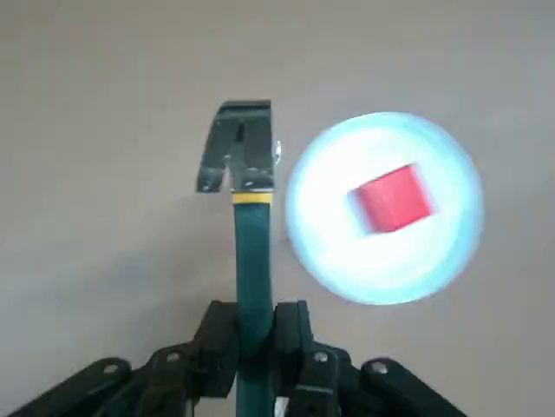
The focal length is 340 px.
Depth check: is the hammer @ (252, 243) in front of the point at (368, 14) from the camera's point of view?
Yes.
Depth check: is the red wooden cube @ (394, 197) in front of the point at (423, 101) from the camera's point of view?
Yes.
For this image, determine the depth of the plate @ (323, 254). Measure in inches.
12.7 inches.
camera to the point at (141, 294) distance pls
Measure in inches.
12.4 inches.
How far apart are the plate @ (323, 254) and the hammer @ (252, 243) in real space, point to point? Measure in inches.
8.5 inches.
